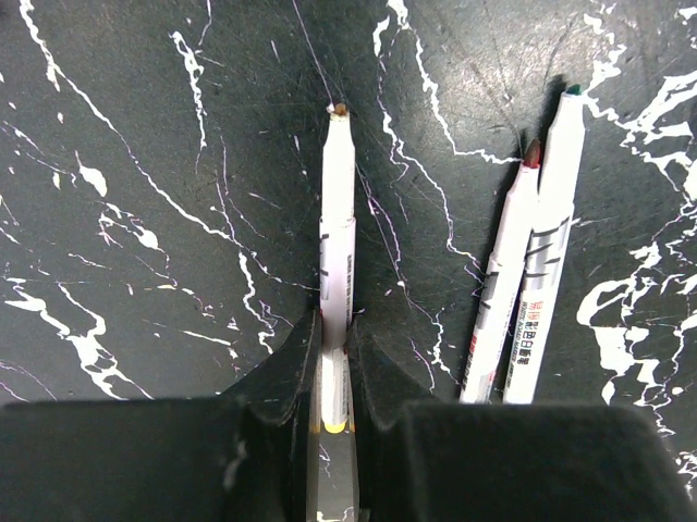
sensor-to-point (426,210) distance (millimeters): 122
point (188,153) range from camera (millimeters): 113
distance between point (418,152) and point (658,67) (millimeters): 57
camera-nearest of point (658,67) and point (658,340): point (658,67)
